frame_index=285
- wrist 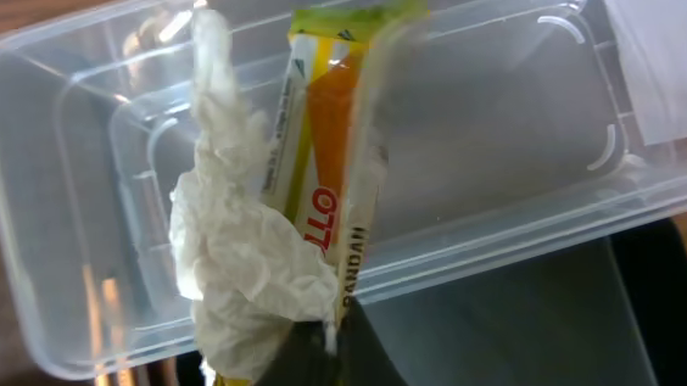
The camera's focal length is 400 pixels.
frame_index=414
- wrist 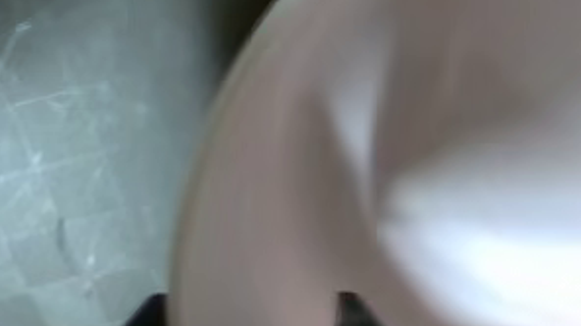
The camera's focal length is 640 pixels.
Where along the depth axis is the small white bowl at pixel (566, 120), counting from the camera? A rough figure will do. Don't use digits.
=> Eleven centimetres.
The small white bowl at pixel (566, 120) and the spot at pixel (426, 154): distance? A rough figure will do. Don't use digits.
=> Two centimetres.
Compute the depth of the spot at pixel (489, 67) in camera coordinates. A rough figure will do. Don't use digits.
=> Ten centimetres.
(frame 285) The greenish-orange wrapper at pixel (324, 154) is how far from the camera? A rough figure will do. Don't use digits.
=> Eleven centimetres.
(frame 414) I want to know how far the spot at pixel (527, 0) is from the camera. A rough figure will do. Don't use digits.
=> Ten centimetres.
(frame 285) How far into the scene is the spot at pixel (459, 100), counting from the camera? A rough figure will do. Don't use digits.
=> Twenty-five centimetres.
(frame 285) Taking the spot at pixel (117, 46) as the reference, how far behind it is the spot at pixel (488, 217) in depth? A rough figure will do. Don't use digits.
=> Eight centimetres.
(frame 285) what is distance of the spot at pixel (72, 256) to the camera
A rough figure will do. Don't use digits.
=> Sixteen centimetres.
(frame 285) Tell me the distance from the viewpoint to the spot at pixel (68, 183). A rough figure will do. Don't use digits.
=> Seventeen centimetres.
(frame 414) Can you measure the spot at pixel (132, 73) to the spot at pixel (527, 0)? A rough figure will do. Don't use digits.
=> Six centimetres.
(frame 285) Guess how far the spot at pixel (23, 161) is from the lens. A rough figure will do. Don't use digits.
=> Fifteen centimetres.
